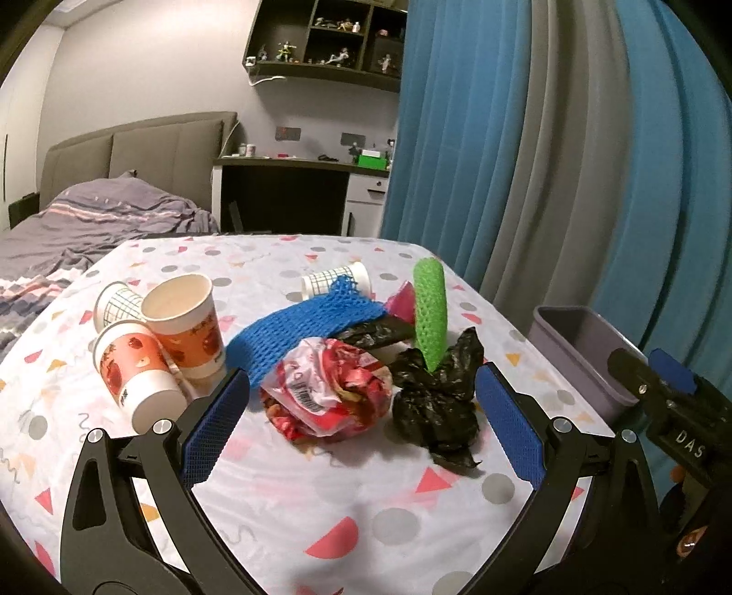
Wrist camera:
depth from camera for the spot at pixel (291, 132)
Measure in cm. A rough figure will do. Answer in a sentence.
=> Seen from the camera, the spot at pixel (291, 132) lies at a depth of 165 centimetres.
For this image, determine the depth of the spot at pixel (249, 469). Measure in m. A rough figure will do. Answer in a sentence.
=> The distance from the camera to the spot at pixel (249, 469) is 0.15 metres.
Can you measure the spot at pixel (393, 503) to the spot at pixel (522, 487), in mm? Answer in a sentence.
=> The 3D distance between the spot at pixel (393, 503) and the spot at pixel (522, 487) comes to 110 millimetres.
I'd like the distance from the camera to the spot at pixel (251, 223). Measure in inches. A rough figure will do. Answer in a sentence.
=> The spot at pixel (251, 223) has a depth from the camera of 63 inches.
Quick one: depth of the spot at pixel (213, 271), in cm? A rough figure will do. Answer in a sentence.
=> Measured from the camera, the spot at pixel (213, 271) is 41 centimetres away.
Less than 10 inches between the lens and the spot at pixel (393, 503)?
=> Yes.
